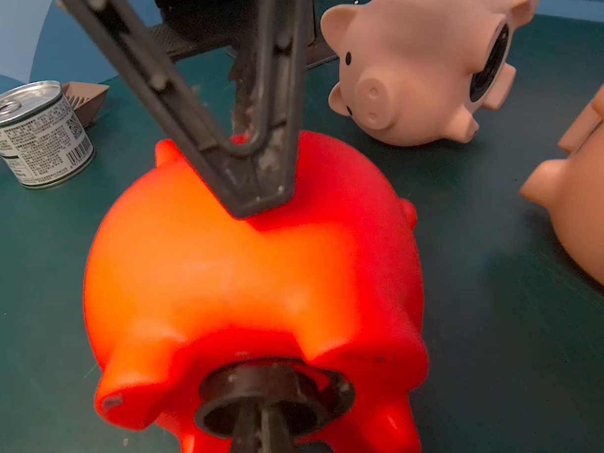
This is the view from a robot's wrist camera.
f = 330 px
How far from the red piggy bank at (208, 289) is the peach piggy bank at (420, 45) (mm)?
212
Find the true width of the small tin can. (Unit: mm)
72
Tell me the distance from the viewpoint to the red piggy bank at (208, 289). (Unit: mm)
80
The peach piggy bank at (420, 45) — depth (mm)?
210
